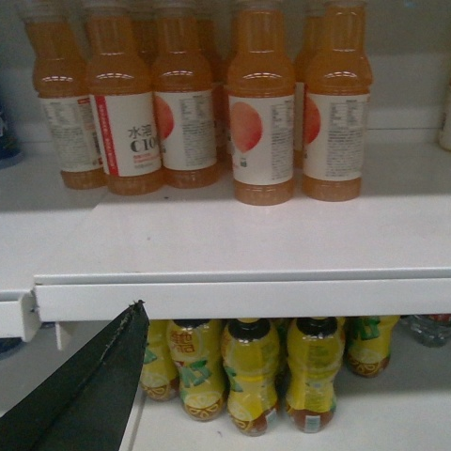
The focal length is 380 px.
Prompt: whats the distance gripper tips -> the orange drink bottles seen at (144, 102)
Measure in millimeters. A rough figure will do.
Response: 341 mm

